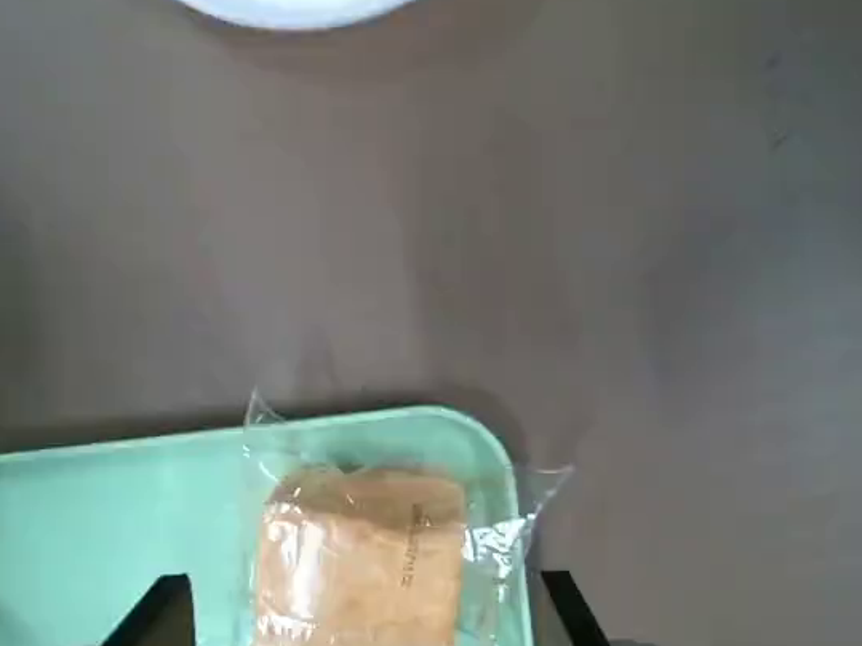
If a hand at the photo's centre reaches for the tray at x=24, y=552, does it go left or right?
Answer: left
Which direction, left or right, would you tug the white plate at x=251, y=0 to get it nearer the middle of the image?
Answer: right
